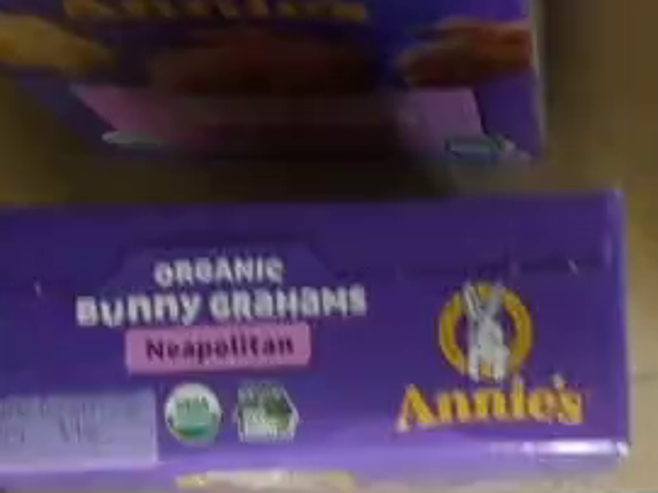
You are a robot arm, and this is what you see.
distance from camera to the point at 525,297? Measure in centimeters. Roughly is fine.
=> The camera is 24 cm from the point at 525,297.
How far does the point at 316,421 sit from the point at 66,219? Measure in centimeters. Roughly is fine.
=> Around 6 cm.
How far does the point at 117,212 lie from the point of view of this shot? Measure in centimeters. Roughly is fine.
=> 26 cm, roughly.
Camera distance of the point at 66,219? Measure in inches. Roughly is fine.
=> The depth is 10 in.
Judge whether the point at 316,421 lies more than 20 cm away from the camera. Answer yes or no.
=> Yes
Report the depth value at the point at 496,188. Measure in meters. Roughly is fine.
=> Close to 0.45 m.
